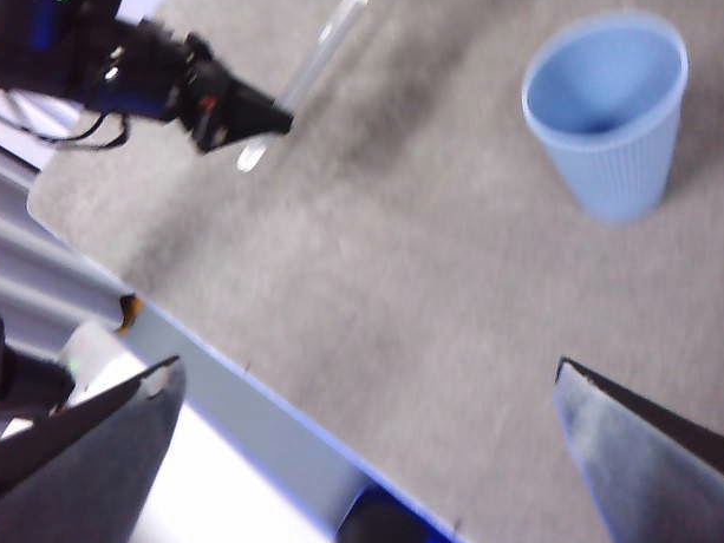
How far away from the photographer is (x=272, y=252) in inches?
19.94

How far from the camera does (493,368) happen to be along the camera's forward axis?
362 mm

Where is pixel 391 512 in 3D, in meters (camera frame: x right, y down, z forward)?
(0.008, 0.062, 0.137)

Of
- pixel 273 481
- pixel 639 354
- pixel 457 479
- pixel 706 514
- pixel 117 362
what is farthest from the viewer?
pixel 117 362

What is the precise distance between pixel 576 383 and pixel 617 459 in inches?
0.74

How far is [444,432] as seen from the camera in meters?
0.360

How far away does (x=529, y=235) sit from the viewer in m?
0.388

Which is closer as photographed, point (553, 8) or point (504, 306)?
point (504, 306)

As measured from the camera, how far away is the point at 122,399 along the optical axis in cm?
10.4

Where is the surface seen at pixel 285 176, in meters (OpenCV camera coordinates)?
(-0.078, -0.096, 0.540)

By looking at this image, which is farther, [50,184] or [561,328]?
[50,184]

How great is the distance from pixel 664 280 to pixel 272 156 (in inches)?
15.24

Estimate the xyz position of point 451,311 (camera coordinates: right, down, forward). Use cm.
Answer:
(6.7, 2.9, 39.3)

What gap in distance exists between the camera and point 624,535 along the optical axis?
0.105 metres

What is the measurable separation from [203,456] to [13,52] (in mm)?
325

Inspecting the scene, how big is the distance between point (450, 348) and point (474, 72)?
0.833ft

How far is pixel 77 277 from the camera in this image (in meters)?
1.642

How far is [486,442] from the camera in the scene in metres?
0.345

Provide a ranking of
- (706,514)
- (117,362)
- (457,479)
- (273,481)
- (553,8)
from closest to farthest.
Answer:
(706,514) < (457,479) < (273,481) < (553,8) < (117,362)

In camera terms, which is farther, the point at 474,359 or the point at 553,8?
the point at 553,8

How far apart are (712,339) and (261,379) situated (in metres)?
0.326

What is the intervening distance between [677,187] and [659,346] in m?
0.110

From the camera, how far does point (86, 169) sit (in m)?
0.733
